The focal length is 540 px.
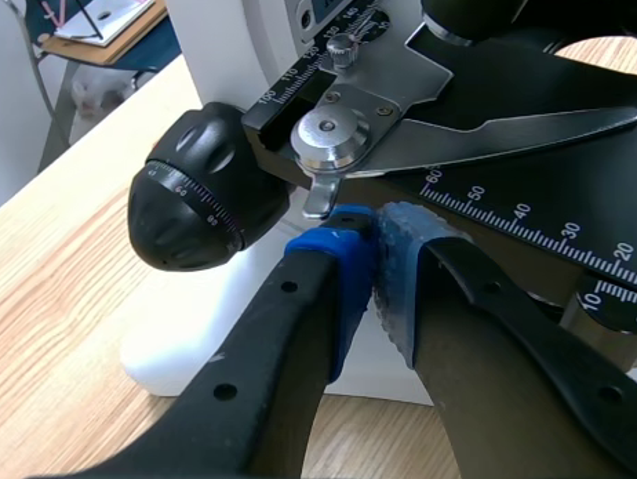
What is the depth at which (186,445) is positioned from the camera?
6.2 centimetres

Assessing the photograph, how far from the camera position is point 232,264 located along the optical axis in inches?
10.54

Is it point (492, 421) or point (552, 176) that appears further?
point (552, 176)

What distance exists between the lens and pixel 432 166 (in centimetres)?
11.8

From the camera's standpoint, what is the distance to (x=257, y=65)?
0.172m

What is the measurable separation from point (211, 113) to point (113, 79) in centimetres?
134.7

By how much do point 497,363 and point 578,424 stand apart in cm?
1.8

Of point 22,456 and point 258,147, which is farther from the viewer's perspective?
point 22,456

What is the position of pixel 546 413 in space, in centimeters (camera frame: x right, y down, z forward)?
(2.9, 2.2, 6.9)

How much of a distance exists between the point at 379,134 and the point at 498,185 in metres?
0.029

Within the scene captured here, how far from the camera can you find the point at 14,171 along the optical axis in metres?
1.315

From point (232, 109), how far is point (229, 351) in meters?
0.135

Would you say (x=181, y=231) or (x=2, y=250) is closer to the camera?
(x=181, y=231)

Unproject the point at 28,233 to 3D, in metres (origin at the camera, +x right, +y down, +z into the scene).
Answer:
(-0.208, -0.004, 0.391)

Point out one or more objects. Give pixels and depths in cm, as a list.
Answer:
- clip (490, 137): 11.9 cm
- round silver pivot knob (335, 140): 11.8 cm

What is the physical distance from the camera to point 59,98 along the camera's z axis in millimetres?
1398

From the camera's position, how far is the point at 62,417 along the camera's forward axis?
0.305 meters

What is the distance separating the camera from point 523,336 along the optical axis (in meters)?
0.076
